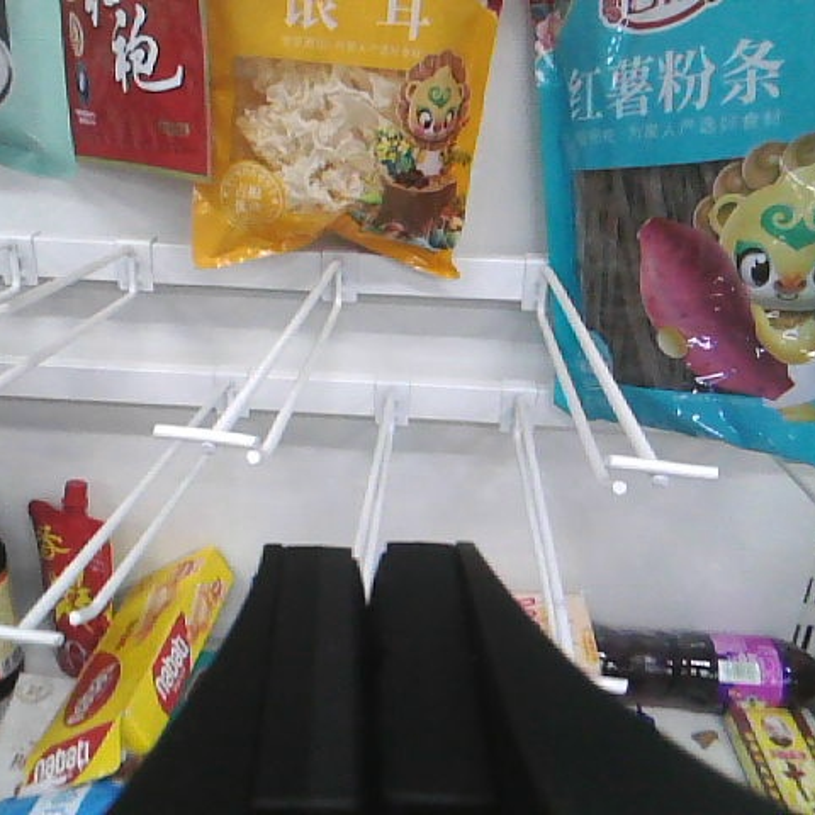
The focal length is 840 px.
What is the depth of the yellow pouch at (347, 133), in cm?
52.1
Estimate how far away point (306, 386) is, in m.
0.624
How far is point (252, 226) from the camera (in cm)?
53.0
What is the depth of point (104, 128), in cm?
54.6
